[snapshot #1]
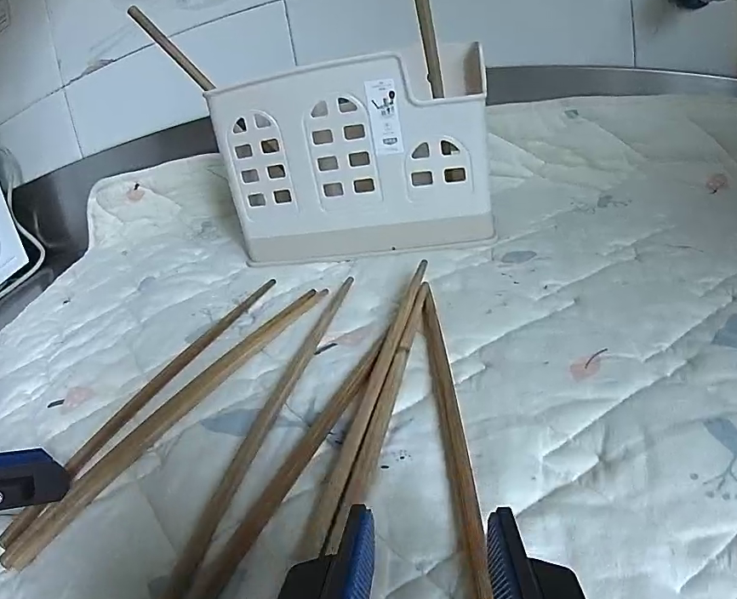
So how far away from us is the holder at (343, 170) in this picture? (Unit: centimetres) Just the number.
35.6
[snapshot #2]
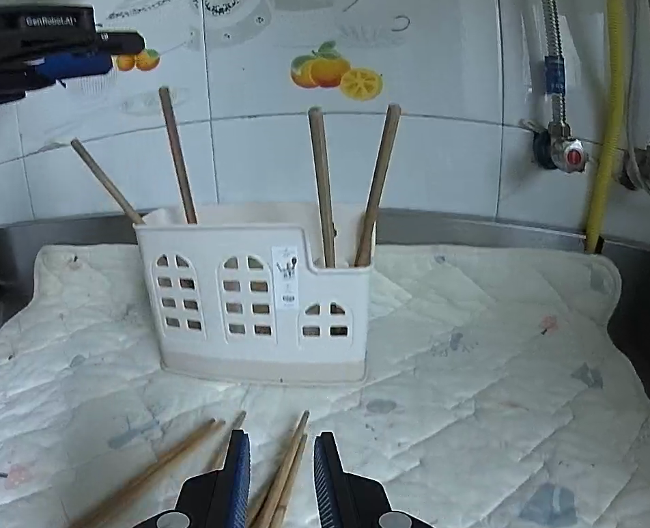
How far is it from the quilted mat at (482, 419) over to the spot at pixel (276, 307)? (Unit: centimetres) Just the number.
19.1
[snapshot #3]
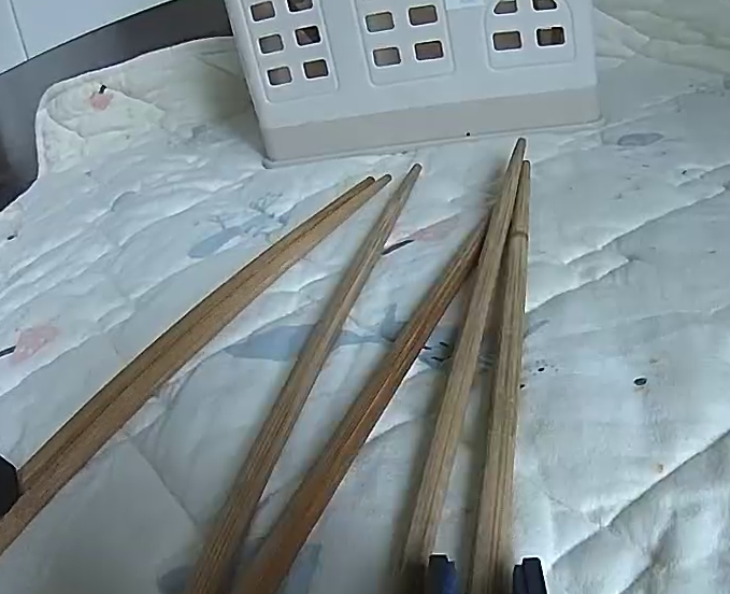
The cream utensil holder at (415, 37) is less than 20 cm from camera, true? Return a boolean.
false
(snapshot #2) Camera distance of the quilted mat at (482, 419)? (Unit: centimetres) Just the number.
30.7
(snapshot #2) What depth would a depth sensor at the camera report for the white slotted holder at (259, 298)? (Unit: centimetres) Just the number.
32.7
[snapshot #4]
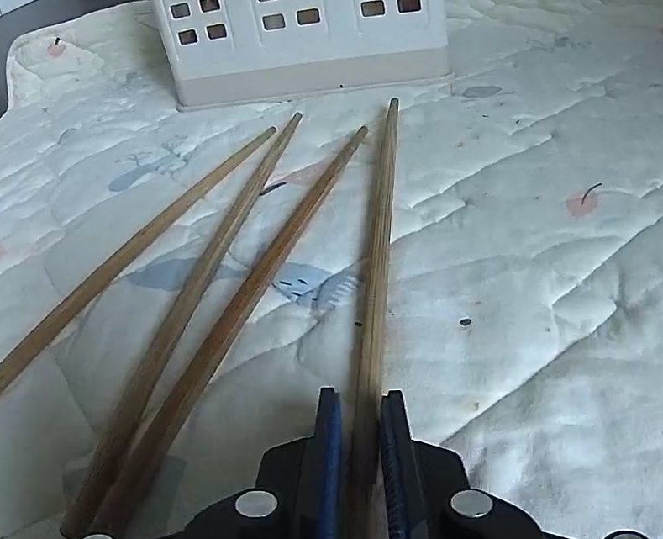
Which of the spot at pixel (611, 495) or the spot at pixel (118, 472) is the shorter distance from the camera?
spot at pixel (611, 495)
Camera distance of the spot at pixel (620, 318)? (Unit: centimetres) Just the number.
13.9
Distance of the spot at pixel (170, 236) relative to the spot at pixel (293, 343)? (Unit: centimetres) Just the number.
9.1
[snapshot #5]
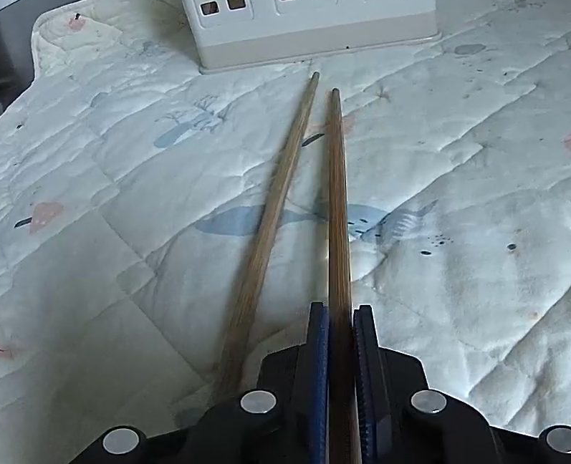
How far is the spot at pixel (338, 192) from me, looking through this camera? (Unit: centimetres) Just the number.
17.9
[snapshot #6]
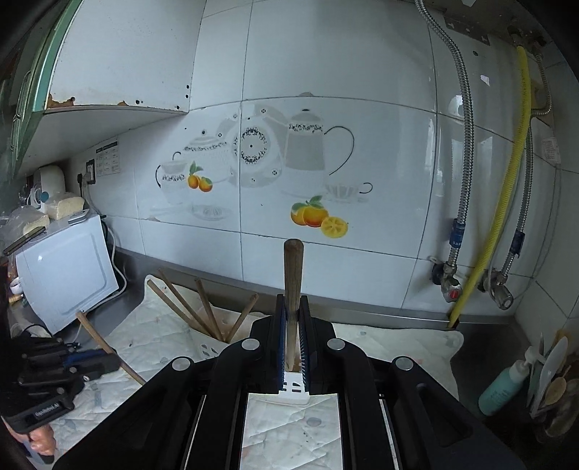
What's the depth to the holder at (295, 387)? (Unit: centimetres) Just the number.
28.4
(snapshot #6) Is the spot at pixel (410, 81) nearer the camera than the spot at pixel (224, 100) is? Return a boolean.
true
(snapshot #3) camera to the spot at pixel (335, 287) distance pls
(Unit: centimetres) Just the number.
23.7
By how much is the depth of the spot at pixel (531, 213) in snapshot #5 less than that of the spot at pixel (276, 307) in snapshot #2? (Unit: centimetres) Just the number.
17.6
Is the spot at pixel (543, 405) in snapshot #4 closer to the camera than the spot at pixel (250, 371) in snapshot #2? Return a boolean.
true
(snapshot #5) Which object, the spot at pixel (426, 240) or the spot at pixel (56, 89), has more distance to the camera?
spot at pixel (56, 89)
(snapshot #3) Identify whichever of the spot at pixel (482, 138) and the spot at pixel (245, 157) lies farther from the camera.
spot at pixel (245, 157)
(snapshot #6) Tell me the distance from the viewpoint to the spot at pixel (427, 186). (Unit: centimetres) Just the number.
29.9
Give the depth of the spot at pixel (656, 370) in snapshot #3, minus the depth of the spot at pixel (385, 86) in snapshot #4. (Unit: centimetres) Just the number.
-15.1
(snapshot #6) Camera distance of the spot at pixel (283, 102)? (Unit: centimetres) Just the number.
31.5
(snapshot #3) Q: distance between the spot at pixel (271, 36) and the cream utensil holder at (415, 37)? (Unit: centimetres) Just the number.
7.9
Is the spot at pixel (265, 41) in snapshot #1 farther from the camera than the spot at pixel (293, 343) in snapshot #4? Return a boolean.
true
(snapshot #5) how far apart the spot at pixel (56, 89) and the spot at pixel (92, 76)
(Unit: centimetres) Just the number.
5.6
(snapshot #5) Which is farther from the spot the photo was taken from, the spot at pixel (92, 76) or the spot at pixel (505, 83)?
spot at pixel (92, 76)
